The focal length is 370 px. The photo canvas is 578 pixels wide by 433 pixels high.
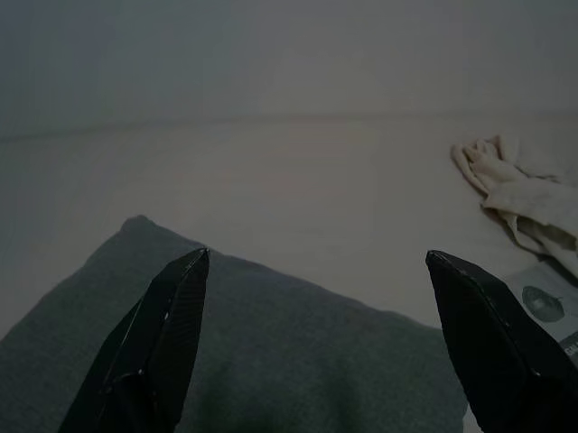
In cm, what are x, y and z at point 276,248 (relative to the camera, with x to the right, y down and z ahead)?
(-1.6, 4.9, 48.1)

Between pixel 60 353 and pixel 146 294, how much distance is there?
10.30 inches

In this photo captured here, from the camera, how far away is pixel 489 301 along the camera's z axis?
0.081 meters

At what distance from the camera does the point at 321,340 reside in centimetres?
28.8

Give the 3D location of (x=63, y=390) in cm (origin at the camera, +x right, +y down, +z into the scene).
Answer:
(-16.1, 12.8, 26.0)

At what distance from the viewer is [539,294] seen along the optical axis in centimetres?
44.1

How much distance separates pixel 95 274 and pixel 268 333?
0.590ft

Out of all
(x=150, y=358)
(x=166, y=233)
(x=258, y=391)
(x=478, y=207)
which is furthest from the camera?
(x=478, y=207)

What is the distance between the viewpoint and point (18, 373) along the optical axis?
27.5 cm

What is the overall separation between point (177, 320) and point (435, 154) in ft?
2.217

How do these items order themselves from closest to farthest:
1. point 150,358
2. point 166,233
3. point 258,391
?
point 150,358 → point 258,391 → point 166,233

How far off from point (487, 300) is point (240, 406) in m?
0.217

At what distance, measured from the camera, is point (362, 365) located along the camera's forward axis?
0.276 m

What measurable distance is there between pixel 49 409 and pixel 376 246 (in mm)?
380

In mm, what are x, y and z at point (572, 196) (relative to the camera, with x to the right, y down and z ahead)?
(369, -20, 474)

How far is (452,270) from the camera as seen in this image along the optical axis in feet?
0.319

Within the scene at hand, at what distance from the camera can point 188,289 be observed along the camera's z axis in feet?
0.300

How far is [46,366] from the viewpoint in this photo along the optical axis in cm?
27.6

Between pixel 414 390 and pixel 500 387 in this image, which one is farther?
pixel 414 390

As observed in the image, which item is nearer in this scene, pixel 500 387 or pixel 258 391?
pixel 500 387

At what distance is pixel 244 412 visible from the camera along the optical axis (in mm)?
246

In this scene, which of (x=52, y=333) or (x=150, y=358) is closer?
(x=150, y=358)

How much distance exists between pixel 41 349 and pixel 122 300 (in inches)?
2.63
